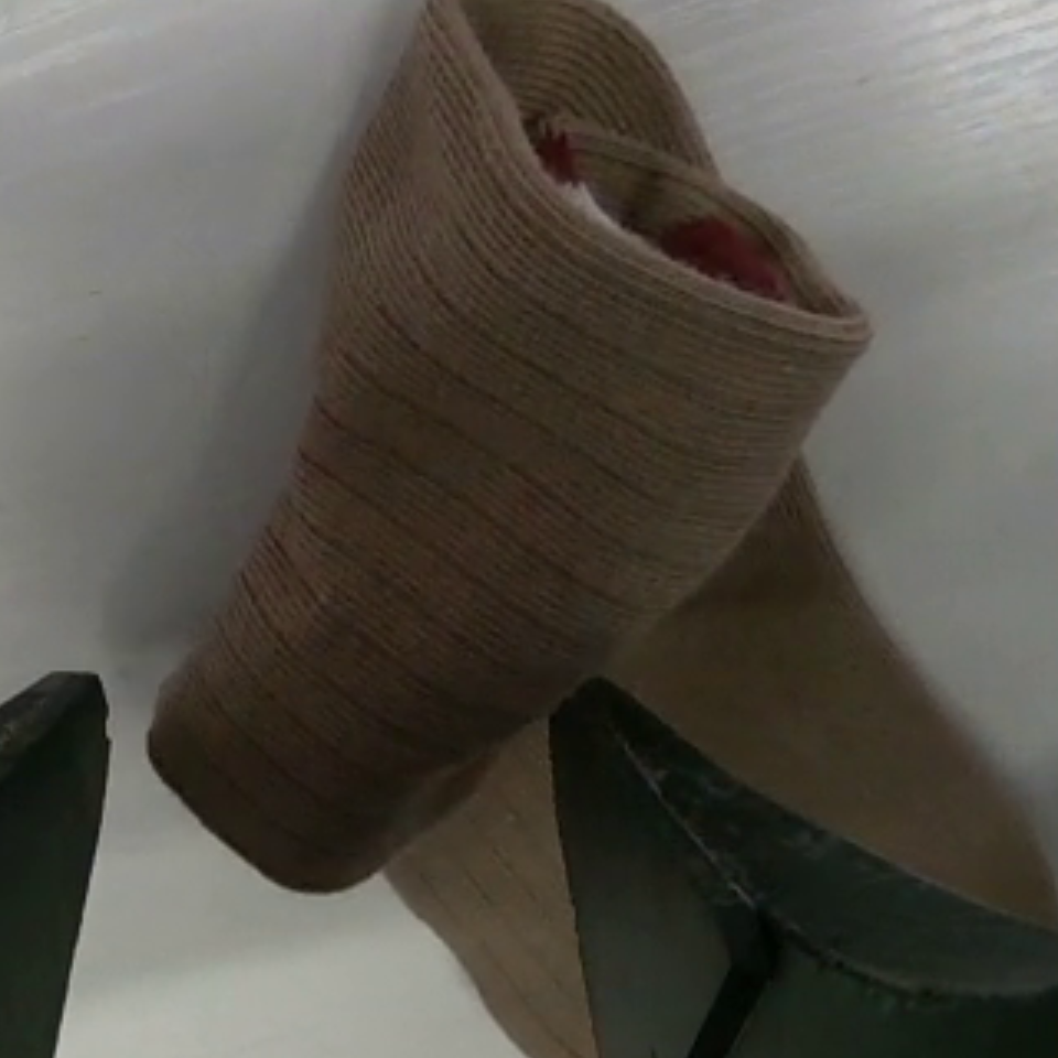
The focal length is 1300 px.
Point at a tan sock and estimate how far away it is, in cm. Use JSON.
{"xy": [560, 414], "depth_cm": 11.3}
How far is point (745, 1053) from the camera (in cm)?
7.6
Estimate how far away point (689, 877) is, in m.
0.087
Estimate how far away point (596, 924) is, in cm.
12.1
